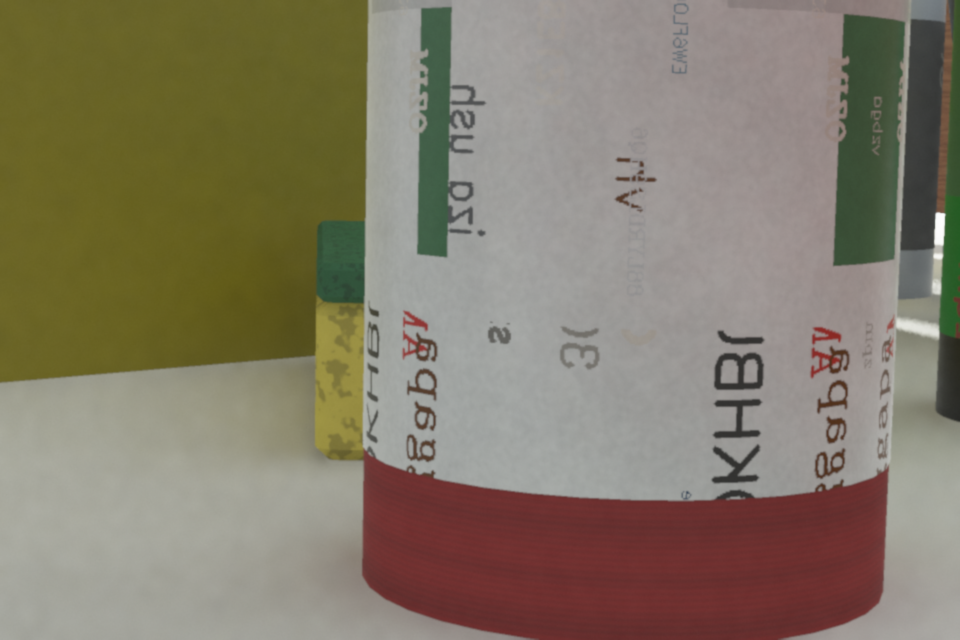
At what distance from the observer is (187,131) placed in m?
0.367

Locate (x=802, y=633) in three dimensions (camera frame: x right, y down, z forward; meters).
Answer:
(0.033, 0.032, 0.185)

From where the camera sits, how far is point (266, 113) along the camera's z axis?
0.379 metres

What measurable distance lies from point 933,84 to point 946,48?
5198 mm

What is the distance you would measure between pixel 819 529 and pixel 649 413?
23mm

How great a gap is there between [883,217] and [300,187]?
0.705 ft

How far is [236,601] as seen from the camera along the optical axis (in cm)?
19.3

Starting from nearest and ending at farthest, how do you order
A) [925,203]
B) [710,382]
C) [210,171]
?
[710,382] → [210,171] → [925,203]

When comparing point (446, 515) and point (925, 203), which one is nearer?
point (446, 515)

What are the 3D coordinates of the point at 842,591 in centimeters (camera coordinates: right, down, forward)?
(3.8, 2.9, 18.8)

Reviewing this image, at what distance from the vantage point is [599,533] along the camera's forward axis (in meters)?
0.179

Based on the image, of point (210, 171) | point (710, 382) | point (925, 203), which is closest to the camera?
point (710, 382)

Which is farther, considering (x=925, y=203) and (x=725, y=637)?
(x=925, y=203)

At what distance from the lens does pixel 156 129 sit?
0.362 metres

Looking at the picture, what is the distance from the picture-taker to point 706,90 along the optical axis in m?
0.174

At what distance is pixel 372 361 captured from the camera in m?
0.197

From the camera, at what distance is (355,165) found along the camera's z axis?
1.297 ft

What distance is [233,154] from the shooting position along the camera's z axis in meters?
0.375

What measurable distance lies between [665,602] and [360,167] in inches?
9.07

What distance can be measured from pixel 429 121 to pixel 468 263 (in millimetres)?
15

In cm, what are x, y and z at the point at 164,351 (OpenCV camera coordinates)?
(-6.5, 0.6, 36.8)

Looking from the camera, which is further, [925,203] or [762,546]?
[925,203]

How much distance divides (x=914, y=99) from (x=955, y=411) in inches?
9.49
